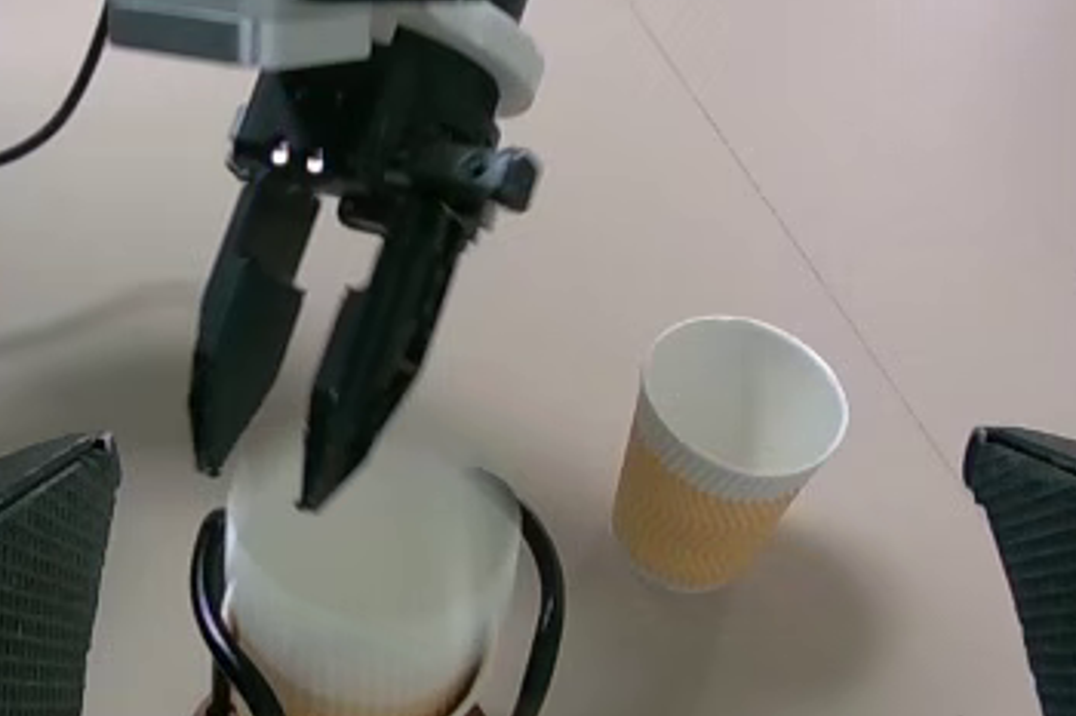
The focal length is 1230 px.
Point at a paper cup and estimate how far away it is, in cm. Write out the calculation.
Pixel: (745, 407)
Endpoints: (627, 555), (790, 335)
Size in pixels = √((790 − 627)² + (555 − 335)²) = 274 px
True size ≈ 9.7 cm
Distance = focal length × true size / size in pixels = 1230 × 9.7 / 274 = 43.5 cm
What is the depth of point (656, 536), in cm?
43.0
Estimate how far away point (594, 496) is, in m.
0.472
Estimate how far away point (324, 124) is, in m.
0.287
